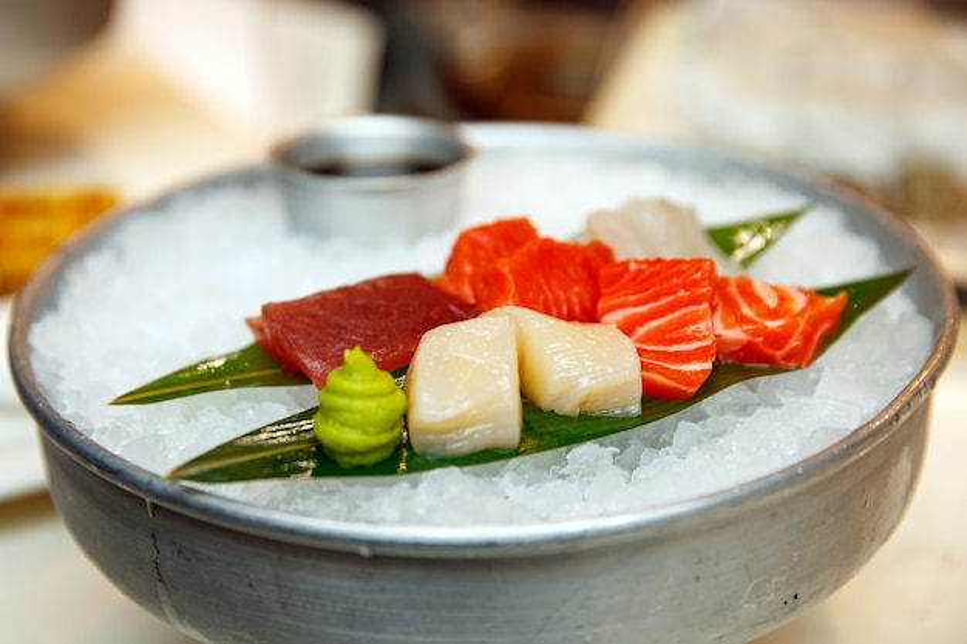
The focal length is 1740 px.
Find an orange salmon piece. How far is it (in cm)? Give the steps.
Location: (665, 320)
Edges: (641, 260), (691, 396)
Apparent size = √((691 − 641)² + (396 − 260)²) = 145 px
Real size ≈ 4.1 cm
Depth = focal length × real size / apparent size = 1740 × 4.1 / 145 = 49.2 cm
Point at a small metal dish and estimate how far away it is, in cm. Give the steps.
Location: (373, 178)
Edges: (280, 183), (462, 172)
Apparent size = √((462 − 280)² + (183 − 172)²) = 182 px
Real size ≈ 6.7 cm
Depth = focal length × real size / apparent size = 1740 × 6.7 / 182 = 64.1 cm
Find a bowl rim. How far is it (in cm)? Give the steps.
Location: (495, 533)
Edges: (47, 433), (950, 355)
Apparent size = √((950 − 47)² + (433 − 355)²) = 906 px
Real size ≈ 21.9 cm
Depth = focal length × real size / apparent size = 1740 × 21.9 / 906 = 42.1 cm
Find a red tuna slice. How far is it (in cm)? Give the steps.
Location: (356, 323)
Edges: (258, 342), (470, 305)
Apparent size = √((470 − 258)² + (342 − 305)²) = 215 px
Real size ≈ 6.1 cm
Depth = focal length × real size / apparent size = 1740 × 6.1 / 215 = 49.4 cm
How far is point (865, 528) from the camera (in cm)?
46.0
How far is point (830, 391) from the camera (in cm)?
49.3
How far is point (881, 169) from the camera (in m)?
0.930
